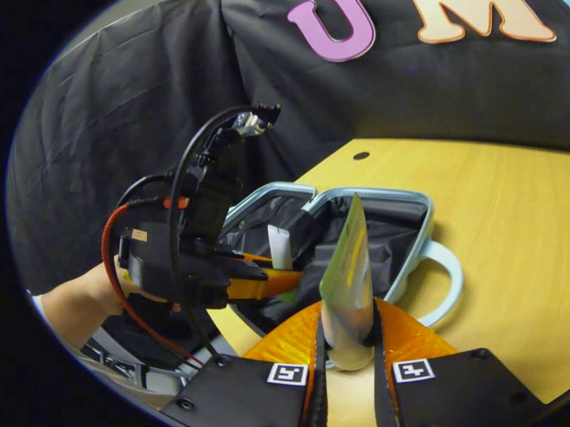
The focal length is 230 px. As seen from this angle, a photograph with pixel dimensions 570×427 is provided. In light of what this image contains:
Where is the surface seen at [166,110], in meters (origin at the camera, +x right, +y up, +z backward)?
(-0.550, 0.470, -0.787)

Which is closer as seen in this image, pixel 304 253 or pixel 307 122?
pixel 304 253

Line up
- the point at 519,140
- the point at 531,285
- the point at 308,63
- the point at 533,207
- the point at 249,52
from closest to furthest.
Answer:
the point at 531,285, the point at 533,207, the point at 519,140, the point at 308,63, the point at 249,52

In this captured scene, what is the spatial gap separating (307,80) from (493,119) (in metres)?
0.58

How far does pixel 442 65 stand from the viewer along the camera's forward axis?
0.32 m

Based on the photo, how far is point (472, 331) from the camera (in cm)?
16.4

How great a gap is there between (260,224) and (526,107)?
72.4 centimetres

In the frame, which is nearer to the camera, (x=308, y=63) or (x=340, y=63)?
(x=340, y=63)

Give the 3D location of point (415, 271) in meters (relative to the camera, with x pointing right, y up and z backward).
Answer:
(0.181, -0.100, -0.275)

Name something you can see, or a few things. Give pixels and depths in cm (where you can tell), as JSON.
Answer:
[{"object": "suitcase", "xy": [419, 226]}, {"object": "wooden table", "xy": [533, 226], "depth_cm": 18.9}]

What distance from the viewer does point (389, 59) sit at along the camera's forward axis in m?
0.41

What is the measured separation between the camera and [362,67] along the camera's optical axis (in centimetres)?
47.3

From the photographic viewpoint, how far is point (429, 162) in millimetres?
453

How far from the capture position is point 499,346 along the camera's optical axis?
0.408ft

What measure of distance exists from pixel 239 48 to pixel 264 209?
73.5 centimetres

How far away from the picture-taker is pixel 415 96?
441 millimetres

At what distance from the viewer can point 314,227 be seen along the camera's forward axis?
1.339ft

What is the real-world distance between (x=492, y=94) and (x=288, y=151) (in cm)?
72.7
